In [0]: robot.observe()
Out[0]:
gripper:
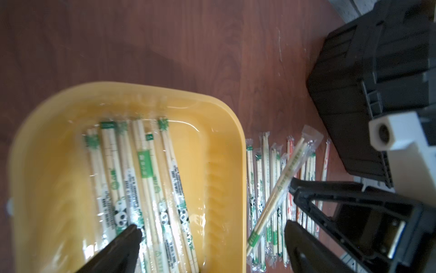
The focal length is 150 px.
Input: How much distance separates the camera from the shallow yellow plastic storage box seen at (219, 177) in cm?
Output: About 19.2 cm from the camera.
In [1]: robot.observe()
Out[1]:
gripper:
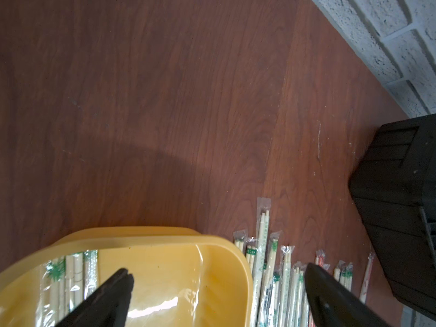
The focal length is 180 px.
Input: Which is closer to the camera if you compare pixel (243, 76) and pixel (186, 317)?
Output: Pixel (186, 317).
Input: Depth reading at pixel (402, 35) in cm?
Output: The camera is 32.4 cm from pixel (402, 35).
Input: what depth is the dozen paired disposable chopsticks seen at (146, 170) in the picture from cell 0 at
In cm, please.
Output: The dozen paired disposable chopsticks seen at (146, 170) in the picture from cell 0 sits about 16.6 cm away.
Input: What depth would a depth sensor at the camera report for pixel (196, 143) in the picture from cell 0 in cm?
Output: About 19.9 cm.
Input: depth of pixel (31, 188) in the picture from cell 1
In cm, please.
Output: Around 13.5 cm.
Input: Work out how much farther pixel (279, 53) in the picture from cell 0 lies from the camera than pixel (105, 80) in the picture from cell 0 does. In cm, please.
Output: About 14.6 cm.
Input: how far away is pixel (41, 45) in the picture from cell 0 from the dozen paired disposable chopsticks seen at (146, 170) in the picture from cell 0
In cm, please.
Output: Somewhere around 13.0 cm.
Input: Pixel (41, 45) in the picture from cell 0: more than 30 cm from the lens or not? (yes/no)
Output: no
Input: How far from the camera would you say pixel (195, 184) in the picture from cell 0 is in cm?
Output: I'd say 20.1 cm.
